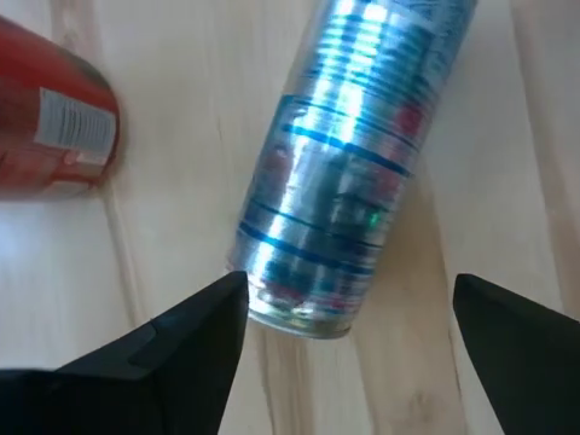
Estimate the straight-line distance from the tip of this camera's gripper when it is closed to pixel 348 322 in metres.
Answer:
0.029

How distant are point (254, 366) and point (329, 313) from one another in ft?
0.223

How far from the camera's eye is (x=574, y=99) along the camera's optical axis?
15.0 cm

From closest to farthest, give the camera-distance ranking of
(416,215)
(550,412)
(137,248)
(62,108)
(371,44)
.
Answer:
(550,412) < (371,44) < (62,108) < (416,215) < (137,248)

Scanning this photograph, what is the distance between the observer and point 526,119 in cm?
15.3

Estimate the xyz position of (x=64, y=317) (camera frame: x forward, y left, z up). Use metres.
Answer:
(0.189, 0.105, -0.047)

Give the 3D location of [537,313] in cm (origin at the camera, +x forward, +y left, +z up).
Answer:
(7.4, -5.0, -1.9)

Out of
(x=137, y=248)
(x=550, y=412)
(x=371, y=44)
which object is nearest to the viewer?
(x=550, y=412)

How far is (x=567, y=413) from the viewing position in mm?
62

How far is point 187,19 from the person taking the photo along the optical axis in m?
0.174

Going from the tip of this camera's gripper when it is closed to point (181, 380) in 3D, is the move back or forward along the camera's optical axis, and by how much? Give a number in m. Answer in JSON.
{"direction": "back", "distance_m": 0.042}

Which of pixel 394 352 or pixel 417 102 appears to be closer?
pixel 417 102

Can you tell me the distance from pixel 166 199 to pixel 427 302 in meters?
0.123

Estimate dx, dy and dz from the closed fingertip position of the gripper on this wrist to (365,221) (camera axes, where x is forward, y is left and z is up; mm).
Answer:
(14, -6, 19)

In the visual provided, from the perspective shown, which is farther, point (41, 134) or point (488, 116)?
point (488, 116)

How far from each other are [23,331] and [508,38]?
0.831 feet

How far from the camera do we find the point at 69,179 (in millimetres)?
159

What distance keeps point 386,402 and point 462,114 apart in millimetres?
128

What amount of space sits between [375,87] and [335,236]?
46 mm

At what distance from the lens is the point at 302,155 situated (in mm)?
119

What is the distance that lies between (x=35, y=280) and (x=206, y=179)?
0.316 feet

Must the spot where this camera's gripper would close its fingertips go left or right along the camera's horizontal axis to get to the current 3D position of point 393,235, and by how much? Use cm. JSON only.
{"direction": "right", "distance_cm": 2.6}

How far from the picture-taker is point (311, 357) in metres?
0.172

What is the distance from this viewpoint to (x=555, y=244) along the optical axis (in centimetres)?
15.3

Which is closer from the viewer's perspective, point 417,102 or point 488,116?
point 417,102

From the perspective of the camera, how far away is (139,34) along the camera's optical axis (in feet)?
0.582

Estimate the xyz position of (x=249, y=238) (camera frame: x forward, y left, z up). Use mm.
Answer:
(128, 13, -7)
